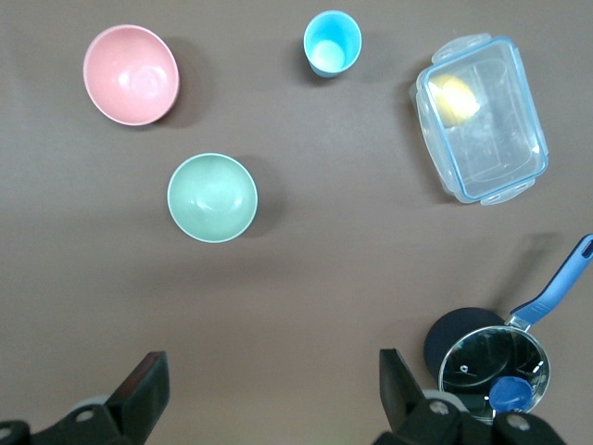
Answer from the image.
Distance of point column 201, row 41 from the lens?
0.547m
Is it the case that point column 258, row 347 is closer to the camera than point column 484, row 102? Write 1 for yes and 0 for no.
0
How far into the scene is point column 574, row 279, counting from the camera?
0.512m
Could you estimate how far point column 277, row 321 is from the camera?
0.632m
